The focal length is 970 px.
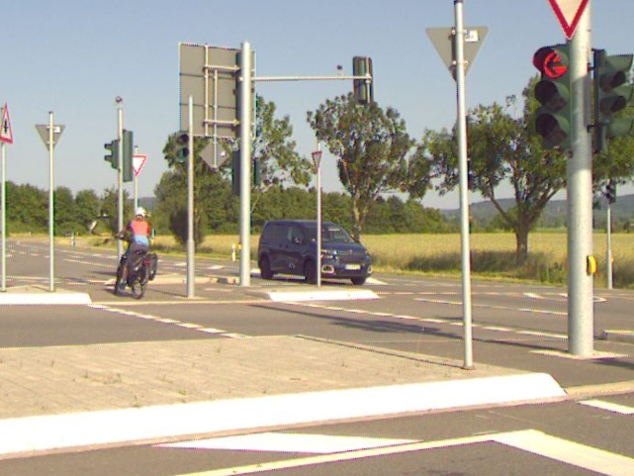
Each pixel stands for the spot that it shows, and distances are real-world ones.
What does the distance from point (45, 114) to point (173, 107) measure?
6.91m

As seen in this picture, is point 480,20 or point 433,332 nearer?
point 480,20

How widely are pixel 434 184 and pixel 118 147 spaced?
103 ft

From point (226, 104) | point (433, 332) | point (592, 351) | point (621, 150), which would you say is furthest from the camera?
point (621, 150)

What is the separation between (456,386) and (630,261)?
35.7 metres

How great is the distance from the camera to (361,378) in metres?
7.75

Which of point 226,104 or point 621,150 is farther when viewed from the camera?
point 621,150

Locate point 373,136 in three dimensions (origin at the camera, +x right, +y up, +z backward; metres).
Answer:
(3.35, 5.98, -59.93)

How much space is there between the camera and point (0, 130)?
56.9 ft

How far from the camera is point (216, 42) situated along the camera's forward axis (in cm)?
2515

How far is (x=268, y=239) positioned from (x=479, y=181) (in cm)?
2228

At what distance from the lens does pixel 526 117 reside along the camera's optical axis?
11309 mm

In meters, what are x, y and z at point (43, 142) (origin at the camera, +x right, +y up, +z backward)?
(-5.17, 1.73, -17.87)

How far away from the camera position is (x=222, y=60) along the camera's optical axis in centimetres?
2514

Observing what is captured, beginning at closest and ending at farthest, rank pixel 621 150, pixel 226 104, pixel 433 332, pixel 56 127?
1. pixel 433 332
2. pixel 56 127
3. pixel 226 104
4. pixel 621 150

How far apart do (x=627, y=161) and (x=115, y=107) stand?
2717 centimetres

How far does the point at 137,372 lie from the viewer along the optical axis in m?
7.81

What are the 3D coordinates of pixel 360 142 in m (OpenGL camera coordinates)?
(2.58, 5.73, -60.72)

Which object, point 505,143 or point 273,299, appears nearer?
point 273,299

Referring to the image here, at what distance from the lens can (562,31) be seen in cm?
1142

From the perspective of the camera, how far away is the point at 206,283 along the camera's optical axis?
2145 cm

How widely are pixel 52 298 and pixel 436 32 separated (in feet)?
32.3

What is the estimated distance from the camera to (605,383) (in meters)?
9.03
